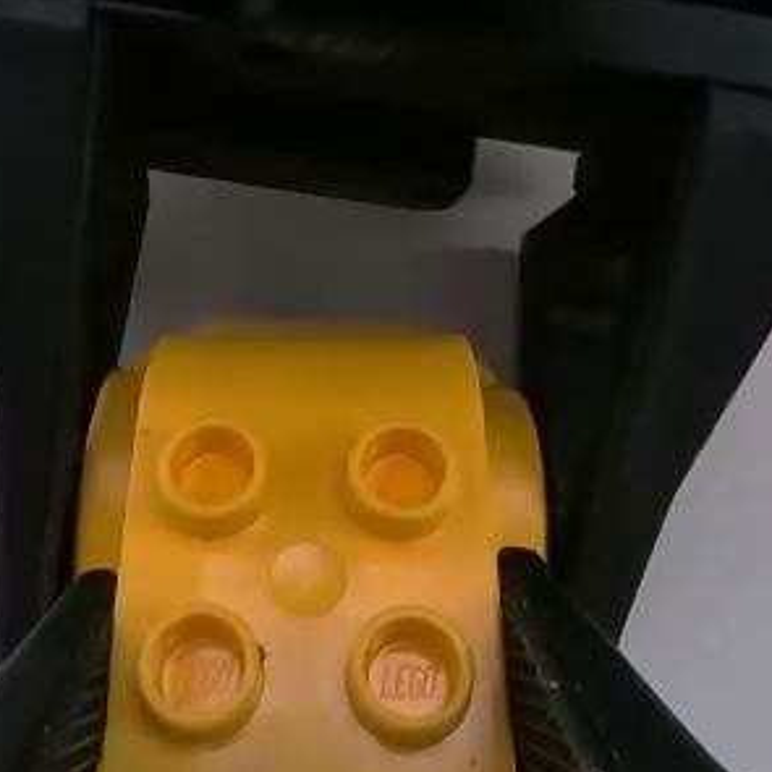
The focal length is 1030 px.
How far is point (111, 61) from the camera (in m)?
0.11
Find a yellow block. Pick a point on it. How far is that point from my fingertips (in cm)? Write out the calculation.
Where the fingertips would meet: pixel (302, 621), depth ≈ 9.5 cm
Yellow block: pixel (307, 501), depth ≈ 9.0 cm
Ahead = object depth − fingertip depth = 9.0 − 9.5 = -0.5 cm
Right of the fingertips ≈ 0.0 cm
Down from the fingertips ≈ -1.2 cm
Straight-line distance = √(ahead² + right² + down²) = √((-0.5)² + 0.0² + (-1.2)²) = 1.3 cm
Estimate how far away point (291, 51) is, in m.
0.10
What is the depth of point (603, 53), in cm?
10.1
